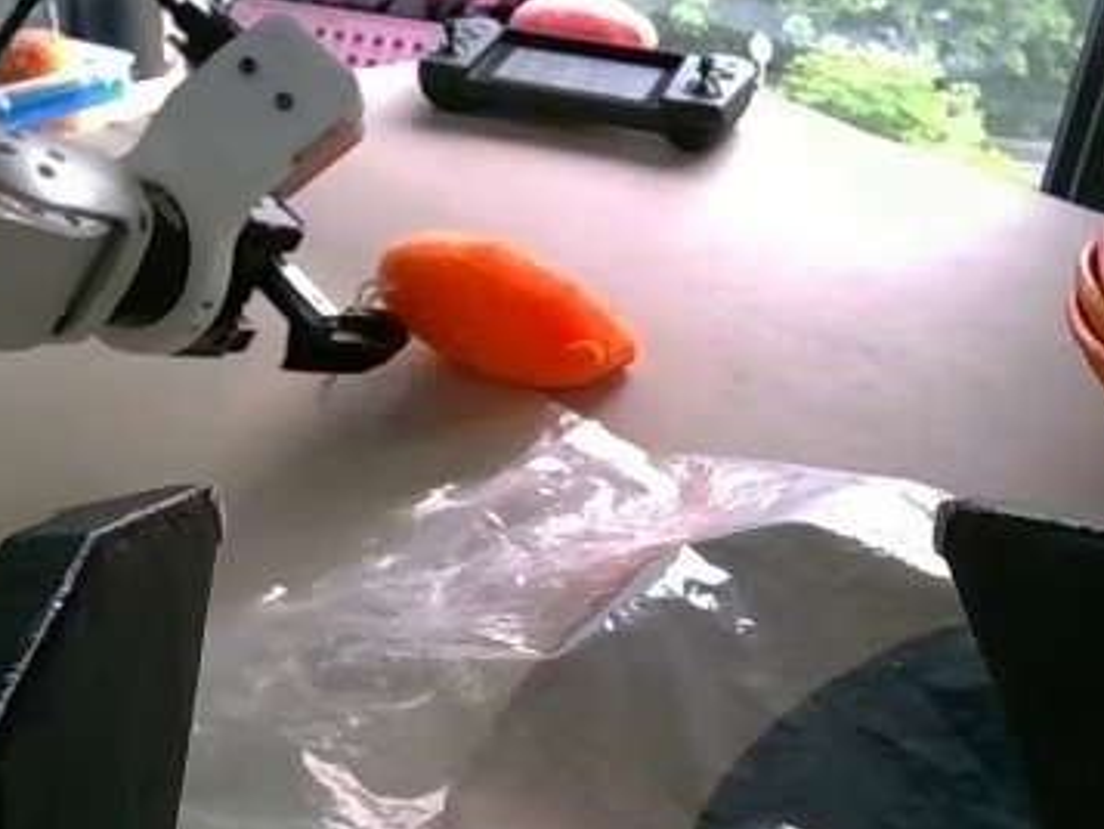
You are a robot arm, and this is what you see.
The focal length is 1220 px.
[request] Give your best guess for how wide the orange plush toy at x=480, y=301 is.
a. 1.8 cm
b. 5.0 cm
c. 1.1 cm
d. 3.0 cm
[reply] b. 5.0 cm
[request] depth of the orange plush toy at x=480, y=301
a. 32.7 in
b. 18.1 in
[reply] b. 18.1 in
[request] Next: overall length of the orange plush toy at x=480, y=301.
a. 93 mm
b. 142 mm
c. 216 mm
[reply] a. 93 mm
